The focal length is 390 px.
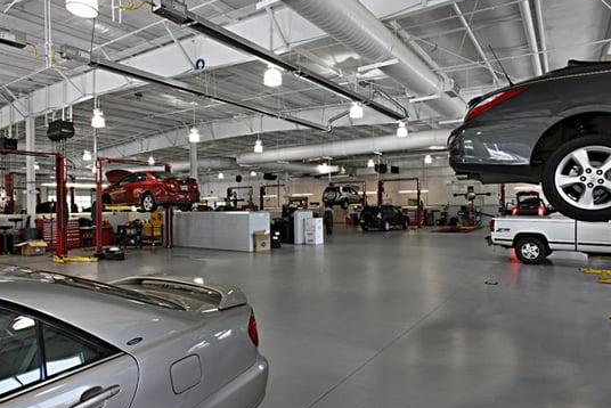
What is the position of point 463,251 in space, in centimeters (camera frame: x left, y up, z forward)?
(-442, -133, 1092)

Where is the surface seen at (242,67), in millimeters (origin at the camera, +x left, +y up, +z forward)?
(1524, 3279, 9474)

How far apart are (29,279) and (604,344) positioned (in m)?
4.53

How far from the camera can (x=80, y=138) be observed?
17.5m

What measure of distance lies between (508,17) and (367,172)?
2215 cm

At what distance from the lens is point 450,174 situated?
85.0 ft

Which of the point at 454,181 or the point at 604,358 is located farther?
the point at 454,181

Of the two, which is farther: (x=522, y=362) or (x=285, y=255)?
(x=285, y=255)

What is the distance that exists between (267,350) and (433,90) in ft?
21.0

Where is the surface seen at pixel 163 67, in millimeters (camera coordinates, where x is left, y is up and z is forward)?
(2963, 2841, 8208)

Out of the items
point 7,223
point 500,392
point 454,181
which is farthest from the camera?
point 454,181

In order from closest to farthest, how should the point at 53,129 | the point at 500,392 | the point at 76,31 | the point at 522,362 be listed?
the point at 500,392, the point at 522,362, the point at 76,31, the point at 53,129

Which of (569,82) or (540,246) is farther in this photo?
(540,246)

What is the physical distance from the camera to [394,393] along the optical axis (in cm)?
274

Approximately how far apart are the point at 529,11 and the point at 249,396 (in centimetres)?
717

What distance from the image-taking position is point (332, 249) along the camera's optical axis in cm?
1200

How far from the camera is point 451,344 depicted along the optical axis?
3.69 metres

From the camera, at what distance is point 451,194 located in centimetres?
2580

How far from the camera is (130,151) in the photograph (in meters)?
18.6

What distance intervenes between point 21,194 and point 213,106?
24.7 metres

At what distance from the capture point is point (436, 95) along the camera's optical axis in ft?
26.8

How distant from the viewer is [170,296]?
81.6 inches

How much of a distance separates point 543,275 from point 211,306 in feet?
23.4
